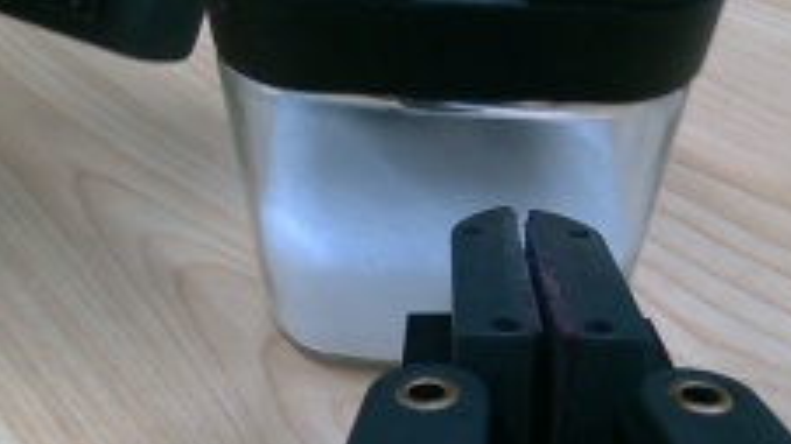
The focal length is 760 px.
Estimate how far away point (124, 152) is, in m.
0.198
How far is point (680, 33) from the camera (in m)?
0.098
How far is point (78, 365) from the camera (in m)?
0.150
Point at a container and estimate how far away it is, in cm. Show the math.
Pixel: (463, 92)
Edge pixels: (225, 94), (684, 94)
Size in pixels = 684 - 225 = 459 px
Real size ~ 6.6 cm
Distance from the camera = focal length * real size / size in pixels = 760 * 6.6 / 459 = 10.9 cm
